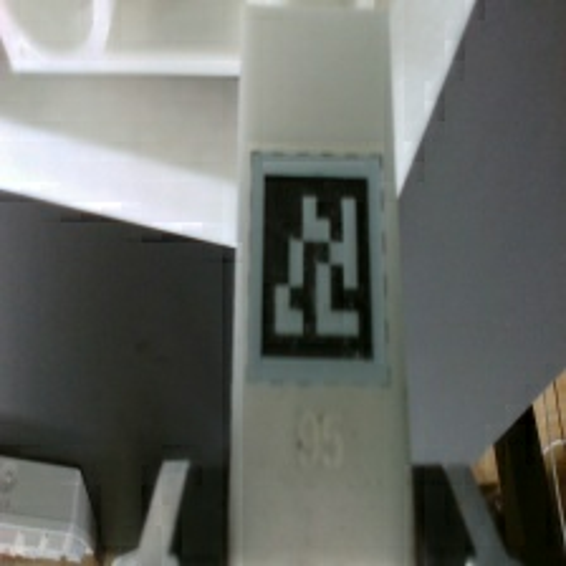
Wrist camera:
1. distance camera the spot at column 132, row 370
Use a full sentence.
From where the picture was taken, the spot at column 132, row 370 is about 10.2 inches away.
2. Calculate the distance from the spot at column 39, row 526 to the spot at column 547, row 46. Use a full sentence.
The real-world distance between the spot at column 39, row 526 and the spot at column 547, row 46 is approximately 15.5 inches.
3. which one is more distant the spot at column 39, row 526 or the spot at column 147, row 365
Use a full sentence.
Ranking the spot at column 39, row 526 and the spot at column 147, row 365 by depth, the farther comes out as the spot at column 39, row 526.
